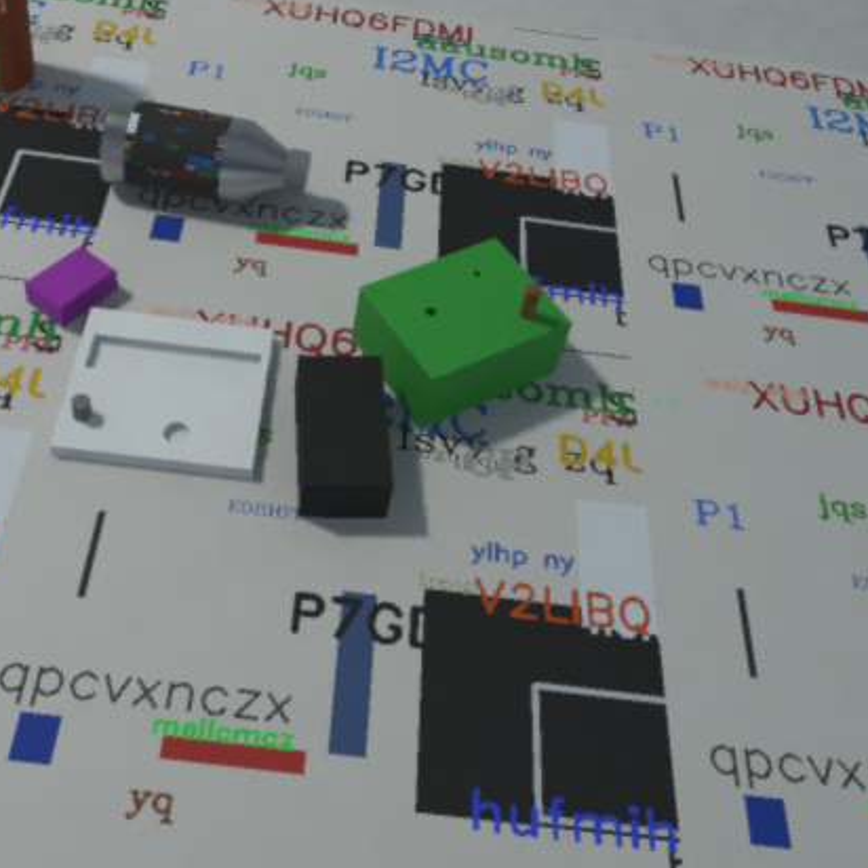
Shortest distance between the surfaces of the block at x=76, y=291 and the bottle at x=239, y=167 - 0.063 m
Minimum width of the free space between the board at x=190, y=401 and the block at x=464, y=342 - 0.048 m
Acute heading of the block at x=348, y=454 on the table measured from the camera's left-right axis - 84°
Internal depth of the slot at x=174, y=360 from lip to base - 0.006 m
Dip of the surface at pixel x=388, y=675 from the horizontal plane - 0°
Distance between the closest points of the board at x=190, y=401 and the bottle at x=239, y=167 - 0.098 m
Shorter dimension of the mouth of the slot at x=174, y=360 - 0.025 m
